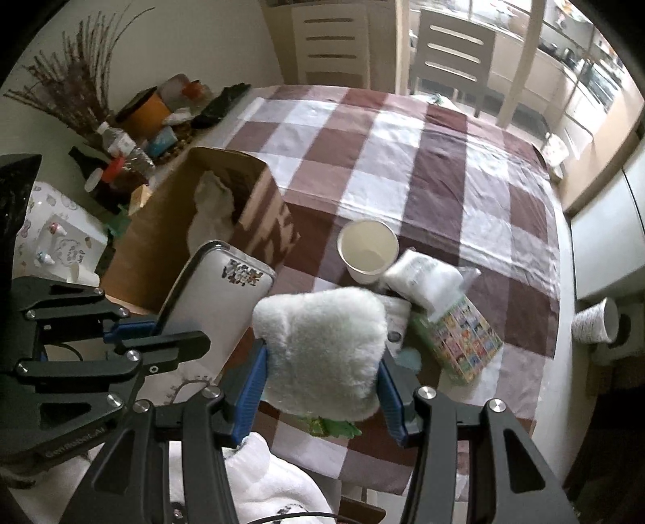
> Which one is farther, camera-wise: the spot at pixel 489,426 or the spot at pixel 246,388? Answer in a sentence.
The spot at pixel 246,388 is further away.
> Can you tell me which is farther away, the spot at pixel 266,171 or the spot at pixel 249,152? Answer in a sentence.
The spot at pixel 249,152 is farther.
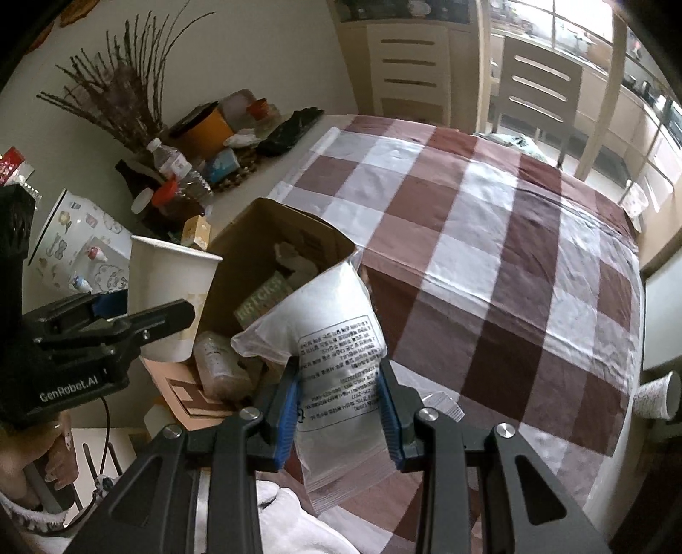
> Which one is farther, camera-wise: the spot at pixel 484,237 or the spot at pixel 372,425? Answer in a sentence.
The spot at pixel 484,237 is further away.
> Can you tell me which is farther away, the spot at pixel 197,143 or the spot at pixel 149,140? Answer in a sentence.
The spot at pixel 197,143 is farther.
